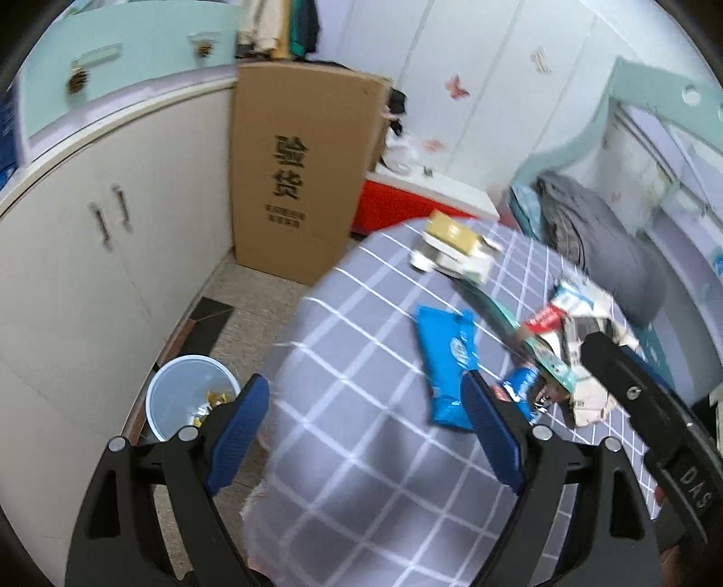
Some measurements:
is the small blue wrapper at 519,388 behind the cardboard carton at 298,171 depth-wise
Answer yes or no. No.
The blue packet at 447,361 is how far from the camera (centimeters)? Roughly 18.4 cm from the viewpoint.
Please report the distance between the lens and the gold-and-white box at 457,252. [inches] It's about 9.8 in away.
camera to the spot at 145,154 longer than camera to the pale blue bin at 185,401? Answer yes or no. No.
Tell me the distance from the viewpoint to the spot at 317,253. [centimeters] Depth: 102.0 cm.
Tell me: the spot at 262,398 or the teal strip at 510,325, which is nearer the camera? It looks like the spot at 262,398 is nearer.
